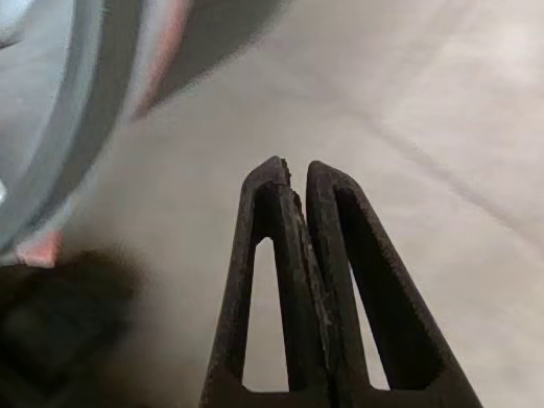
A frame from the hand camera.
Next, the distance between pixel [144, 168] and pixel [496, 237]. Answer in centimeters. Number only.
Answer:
26.1
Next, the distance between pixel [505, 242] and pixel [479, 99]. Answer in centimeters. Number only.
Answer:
9.7
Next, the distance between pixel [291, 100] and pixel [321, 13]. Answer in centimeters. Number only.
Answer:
6.1
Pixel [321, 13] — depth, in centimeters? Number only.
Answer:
43.4
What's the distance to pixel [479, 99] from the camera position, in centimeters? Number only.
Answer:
42.0
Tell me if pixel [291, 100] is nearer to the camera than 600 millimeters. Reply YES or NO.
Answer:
YES
